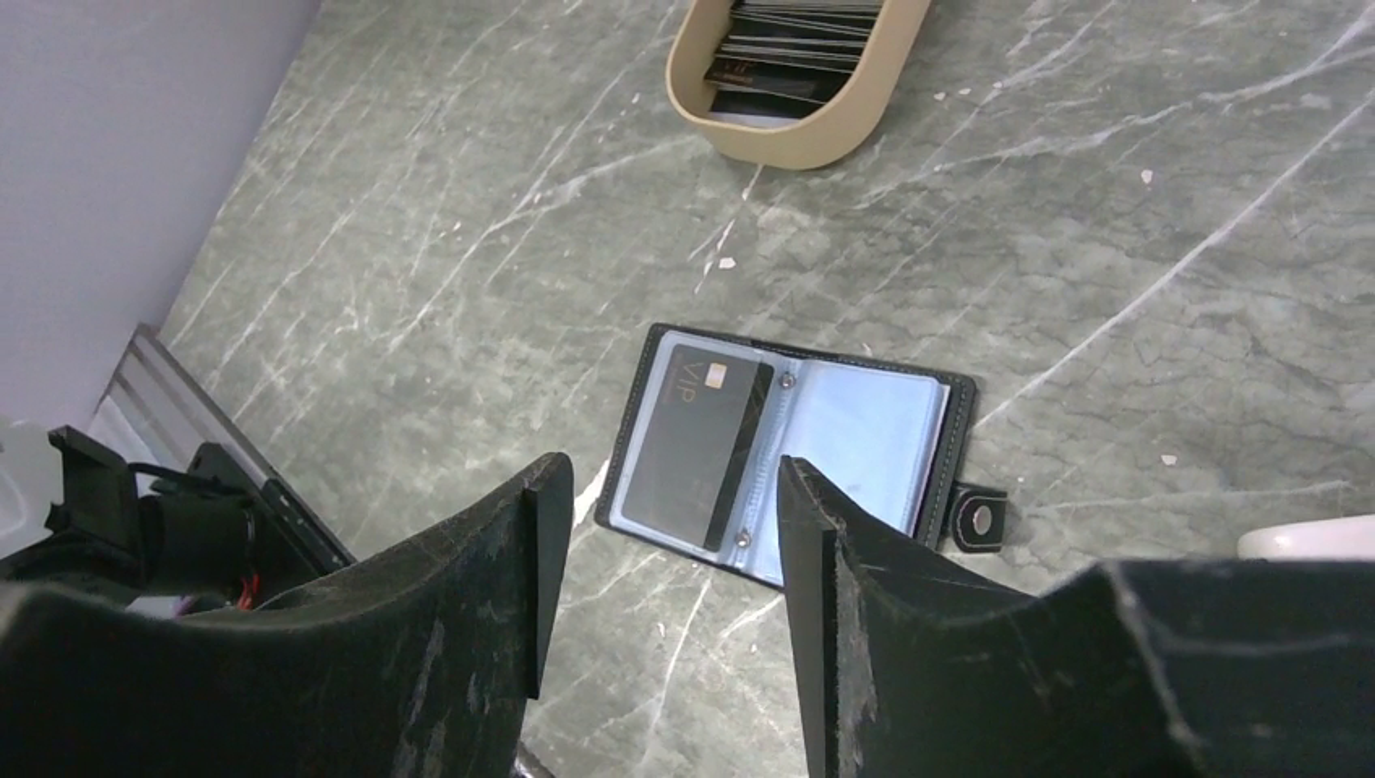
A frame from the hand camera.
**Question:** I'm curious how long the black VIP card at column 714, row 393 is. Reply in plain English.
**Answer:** Judging from the image, the black VIP card at column 714, row 393 is about 8.4 centimeters long.

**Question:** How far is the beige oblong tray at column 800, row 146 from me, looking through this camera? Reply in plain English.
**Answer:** The beige oblong tray at column 800, row 146 sits 31.4 centimeters from the camera.

